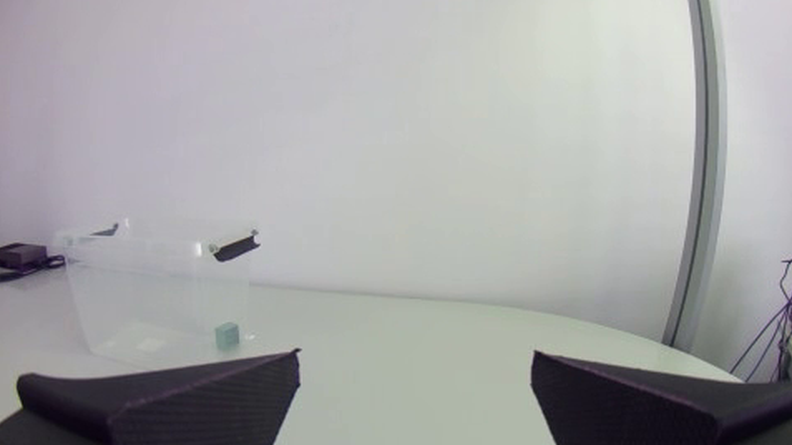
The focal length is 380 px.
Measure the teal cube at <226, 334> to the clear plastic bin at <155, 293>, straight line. 12.3 cm.
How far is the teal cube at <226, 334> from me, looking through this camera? 46.6 cm.
